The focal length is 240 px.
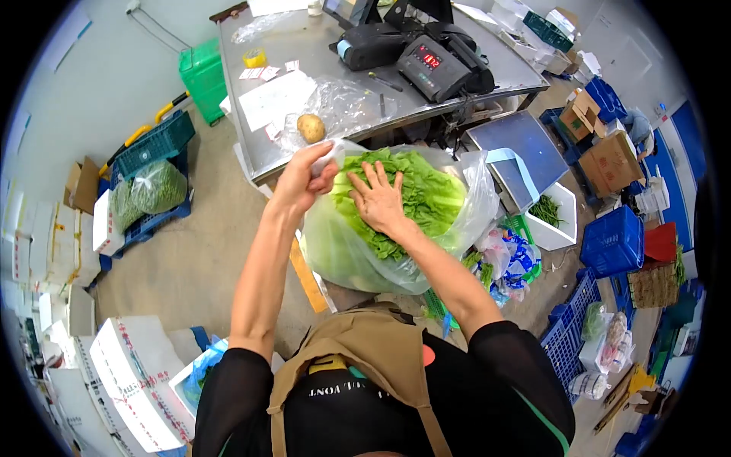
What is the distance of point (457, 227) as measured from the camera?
46.6cm

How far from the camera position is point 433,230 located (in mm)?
506

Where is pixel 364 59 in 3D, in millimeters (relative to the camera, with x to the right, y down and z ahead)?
(32, -625, 684)

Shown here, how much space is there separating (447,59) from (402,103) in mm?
236

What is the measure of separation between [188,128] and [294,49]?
3.537 ft

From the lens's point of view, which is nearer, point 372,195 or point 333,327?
point 333,327

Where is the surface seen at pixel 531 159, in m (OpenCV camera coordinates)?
(0.905, -0.370, 0.913)

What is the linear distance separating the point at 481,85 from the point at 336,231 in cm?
80.7

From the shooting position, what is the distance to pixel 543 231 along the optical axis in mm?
1242

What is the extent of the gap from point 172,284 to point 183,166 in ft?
3.103

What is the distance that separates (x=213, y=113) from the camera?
4.994 feet

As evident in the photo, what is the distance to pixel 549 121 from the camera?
1.677 m

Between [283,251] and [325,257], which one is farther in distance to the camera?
[325,257]

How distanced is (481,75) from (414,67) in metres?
0.248

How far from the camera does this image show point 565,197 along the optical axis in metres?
1.283

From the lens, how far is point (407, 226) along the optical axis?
1.396 feet

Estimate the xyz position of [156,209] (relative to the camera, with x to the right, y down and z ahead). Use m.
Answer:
(-1.330, -0.146, 1.134)

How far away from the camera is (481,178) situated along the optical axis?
17.09 inches

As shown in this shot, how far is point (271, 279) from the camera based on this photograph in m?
0.326

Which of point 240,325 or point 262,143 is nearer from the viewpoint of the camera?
point 240,325

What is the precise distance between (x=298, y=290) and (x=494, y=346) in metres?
1.236

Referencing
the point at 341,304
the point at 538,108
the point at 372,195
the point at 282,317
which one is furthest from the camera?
the point at 538,108

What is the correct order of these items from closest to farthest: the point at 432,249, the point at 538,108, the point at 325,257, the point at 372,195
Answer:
the point at 432,249 → the point at 372,195 → the point at 325,257 → the point at 538,108
